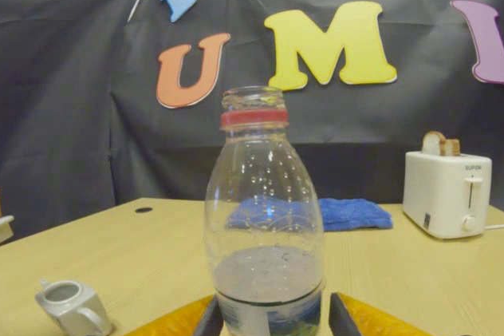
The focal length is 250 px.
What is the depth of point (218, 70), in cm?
75.0
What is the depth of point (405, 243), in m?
0.398
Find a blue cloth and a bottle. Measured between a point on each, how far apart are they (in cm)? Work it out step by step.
Blue cloth: pixel (349, 214), depth ≈ 53.2 cm
Bottle: pixel (264, 222), depth ≈ 10.2 cm
Difference across the image ≈ 16.7 cm
Depth difference = 53.2 - 10.2 = 43.0 cm
Distance = √(difference across the image² + depth difference²) = √(16.7² + 43.0²) = 46.1 cm
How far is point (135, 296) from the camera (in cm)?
24.9
